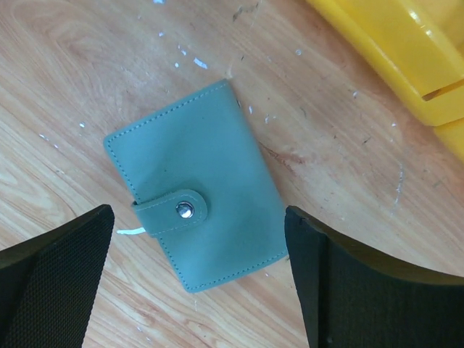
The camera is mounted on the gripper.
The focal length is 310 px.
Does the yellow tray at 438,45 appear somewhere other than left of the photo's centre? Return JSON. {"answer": "yes"}
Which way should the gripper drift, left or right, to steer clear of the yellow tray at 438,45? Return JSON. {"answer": "left"}
